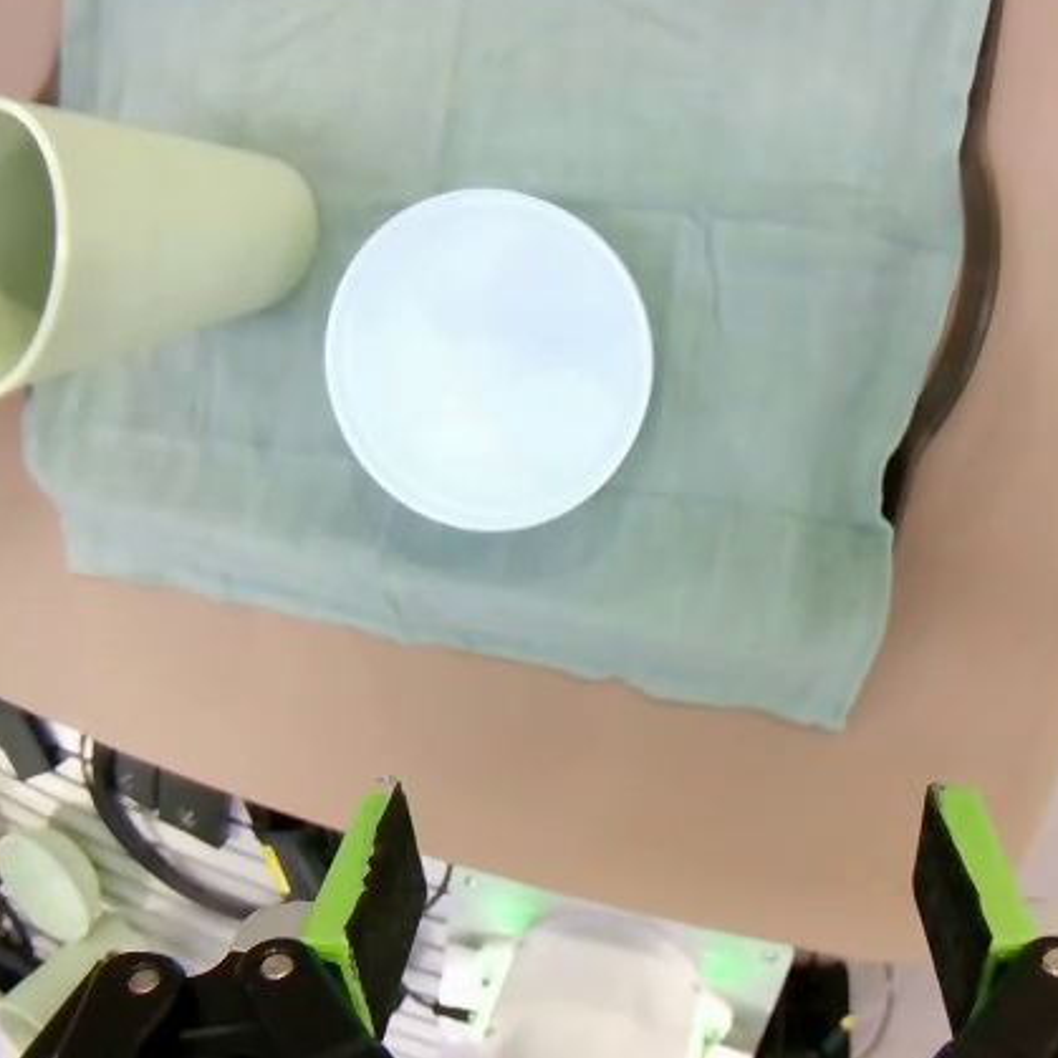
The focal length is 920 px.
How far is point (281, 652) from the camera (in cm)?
44.5
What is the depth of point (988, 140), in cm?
29.0
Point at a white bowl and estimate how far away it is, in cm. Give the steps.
Pixel: (488, 354)
Edges: (489, 190), (489, 529)
Size in the image = 529 - 190 = 339 px
True size ≈ 12.8 cm
Distance = focal length * true size / size in the image = 920 * 12.8 / 339 = 34.7 cm
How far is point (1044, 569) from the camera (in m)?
0.335
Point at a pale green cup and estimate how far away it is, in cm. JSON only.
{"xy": [107, 253], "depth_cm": 21.7}
